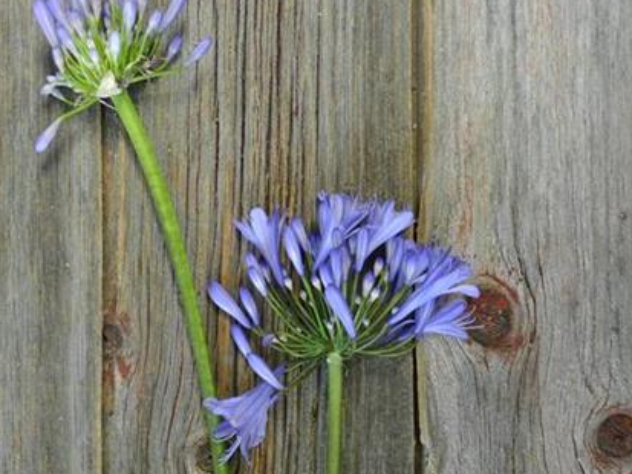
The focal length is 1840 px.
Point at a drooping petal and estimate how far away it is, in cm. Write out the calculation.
Pixel: (244, 418)
Edge pixels: (224, 457), (279, 367)
Span in pixels = sqrt((279 - 224)^2 + (457 - 367)^2) = 105 px
Physical span ≈ 4.7 cm
Depth = focal length * physical span / span in pixels = 1840 * 4.7 / 105 = 82.4 cm
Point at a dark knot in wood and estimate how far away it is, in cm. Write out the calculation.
Pixel: (495, 315)
Edge pixels: (490, 275), (499, 347)
Span in pixels = sqrt((499 - 490)^2 + (347 - 275)^2) = 73 px
Physical span ≈ 3.4 cm
Depth = focal length * physical span / span in pixels = 1840 * 3.4 / 73 = 85.7 cm
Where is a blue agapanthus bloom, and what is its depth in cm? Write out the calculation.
Pixel: (331, 300)
Edge pixels: (205, 404), (441, 248)
Span in pixels = sqrt((441 - 205)^2 + (404 - 248)^2) = 283 px
Physical span ≈ 12.5 cm
Depth = focal length * physical span / span in pixels = 1840 * 12.5 / 283 = 81.3 cm
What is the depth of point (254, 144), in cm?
86.1
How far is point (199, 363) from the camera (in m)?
0.830
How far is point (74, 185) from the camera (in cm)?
86.4
